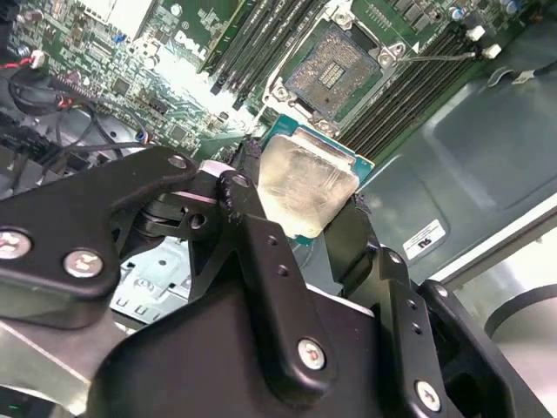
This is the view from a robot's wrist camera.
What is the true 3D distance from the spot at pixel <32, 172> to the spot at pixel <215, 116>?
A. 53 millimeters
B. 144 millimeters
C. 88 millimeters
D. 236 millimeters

B

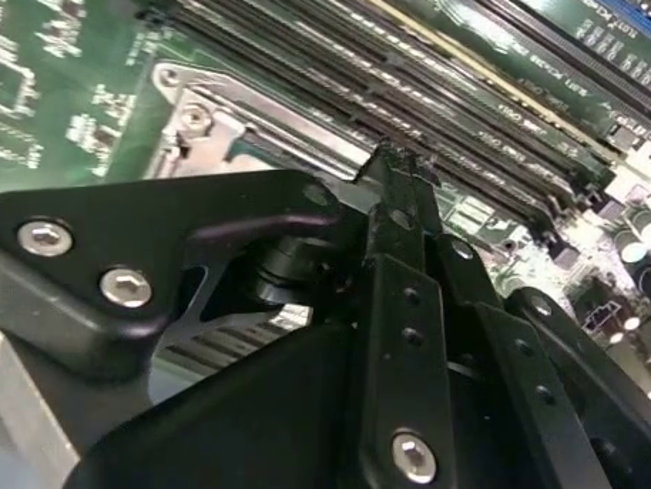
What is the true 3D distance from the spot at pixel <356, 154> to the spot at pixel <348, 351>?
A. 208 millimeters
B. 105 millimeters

B

